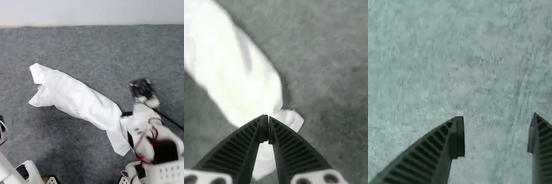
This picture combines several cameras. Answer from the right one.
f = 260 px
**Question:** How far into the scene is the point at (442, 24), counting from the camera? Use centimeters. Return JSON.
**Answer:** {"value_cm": 33.6}

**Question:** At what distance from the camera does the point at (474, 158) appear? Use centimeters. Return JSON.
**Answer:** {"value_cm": 29.0}

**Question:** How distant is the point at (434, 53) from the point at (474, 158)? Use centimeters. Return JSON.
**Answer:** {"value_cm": 13.8}

